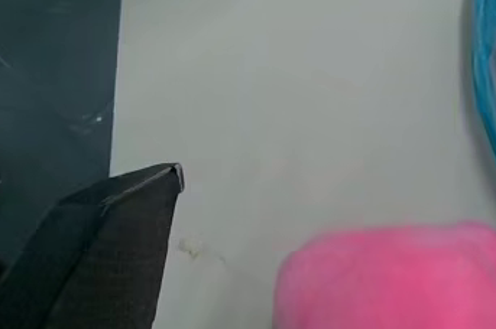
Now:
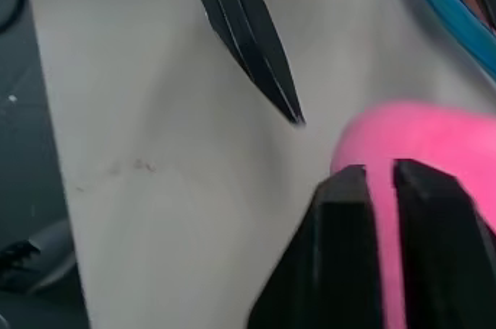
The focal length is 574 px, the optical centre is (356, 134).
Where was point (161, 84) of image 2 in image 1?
[221, 163]
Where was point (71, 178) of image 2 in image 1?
hidden
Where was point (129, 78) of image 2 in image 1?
[193, 152]
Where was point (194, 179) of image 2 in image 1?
[235, 269]
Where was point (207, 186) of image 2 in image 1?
[246, 279]
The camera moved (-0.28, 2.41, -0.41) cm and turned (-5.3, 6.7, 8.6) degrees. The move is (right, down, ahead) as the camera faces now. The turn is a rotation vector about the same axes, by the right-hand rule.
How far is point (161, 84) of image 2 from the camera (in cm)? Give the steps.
Match in image 1: (221, 163)
Lens distortion: small
With the camera's turn undone = (221, 163) rotated by (5.3, -6.7, -8.6) degrees = (150, 136)
Shift in y = 136 - 84 = 52 px
Pixels from centre = 136 - 134 = 2 px
Depth = (focal length × move down - pixels from centre × move ahead) / shift = (574 × 2.41 - 2 × (-0.41)) / 52 = (1383.34 - (-0.82)) / 52 = 1384.16 / 52 = 26.6 cm
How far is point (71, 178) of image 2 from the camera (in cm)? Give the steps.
Match in image 1: hidden, so can't triangulate
Depth ≈ 23.7 cm
